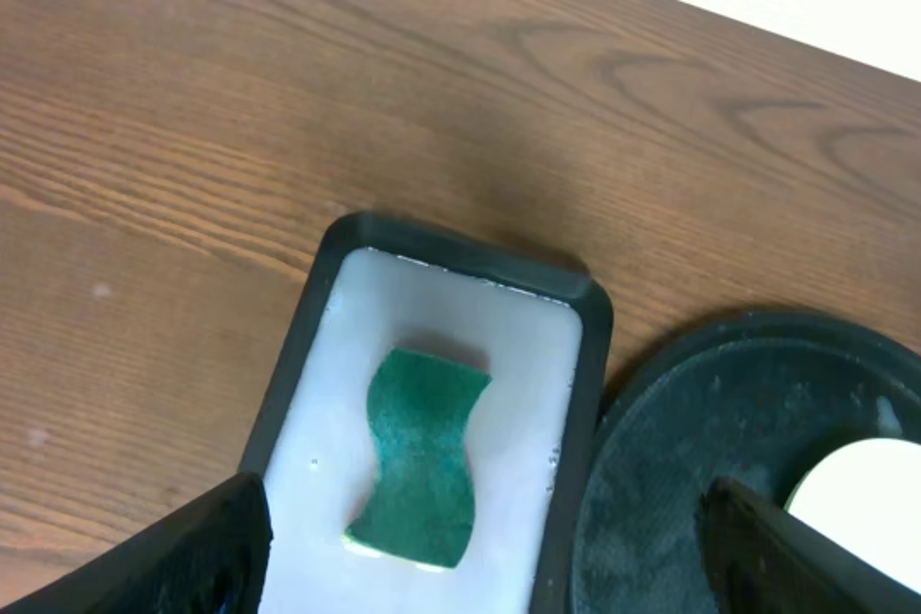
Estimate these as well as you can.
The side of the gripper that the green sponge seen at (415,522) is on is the left.
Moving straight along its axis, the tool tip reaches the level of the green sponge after 15.1 centimetres.
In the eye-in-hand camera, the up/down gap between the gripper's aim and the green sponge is 16.9 centimetres down.
